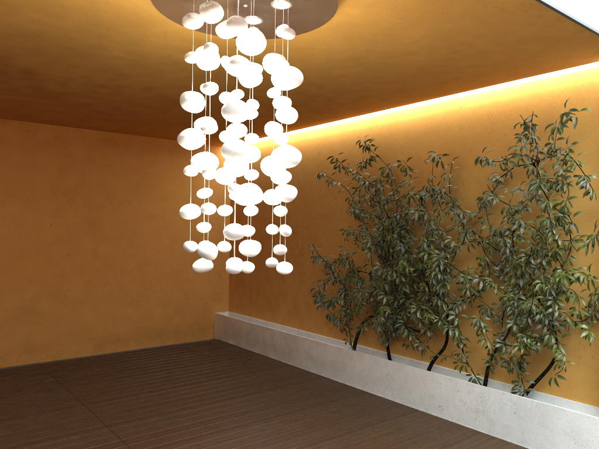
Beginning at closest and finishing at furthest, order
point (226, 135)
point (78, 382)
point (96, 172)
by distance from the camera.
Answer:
point (226, 135) → point (78, 382) → point (96, 172)

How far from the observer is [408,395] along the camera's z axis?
16.6ft

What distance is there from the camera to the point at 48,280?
6571mm

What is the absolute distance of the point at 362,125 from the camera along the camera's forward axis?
594 centimetres

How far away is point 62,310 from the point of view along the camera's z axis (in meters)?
6.67

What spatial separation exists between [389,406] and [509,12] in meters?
3.63

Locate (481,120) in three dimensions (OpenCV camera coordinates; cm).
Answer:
(167, -96, 475)

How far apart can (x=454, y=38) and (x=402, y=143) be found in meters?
2.07

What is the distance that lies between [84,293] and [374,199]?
4.00 meters

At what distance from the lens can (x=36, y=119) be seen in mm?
6261

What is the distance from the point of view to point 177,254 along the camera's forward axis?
7.66 meters

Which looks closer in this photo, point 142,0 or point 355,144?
point 142,0

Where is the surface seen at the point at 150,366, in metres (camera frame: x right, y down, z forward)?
(-1.82, 1.74, 6.34)

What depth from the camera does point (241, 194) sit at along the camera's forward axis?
8.60ft

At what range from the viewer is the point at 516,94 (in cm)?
449

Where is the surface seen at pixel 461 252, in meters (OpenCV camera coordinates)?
(1.53, 0.26, 4.90)

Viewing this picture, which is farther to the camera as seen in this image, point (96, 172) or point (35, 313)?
point (96, 172)

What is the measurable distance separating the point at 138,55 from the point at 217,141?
3.79 metres

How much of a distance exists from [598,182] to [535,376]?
1.67 m

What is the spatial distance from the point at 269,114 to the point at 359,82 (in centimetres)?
159

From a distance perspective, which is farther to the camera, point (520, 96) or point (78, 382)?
point (78, 382)

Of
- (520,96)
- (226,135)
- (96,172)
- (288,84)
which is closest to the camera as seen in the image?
(288,84)

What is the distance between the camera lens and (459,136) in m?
4.93
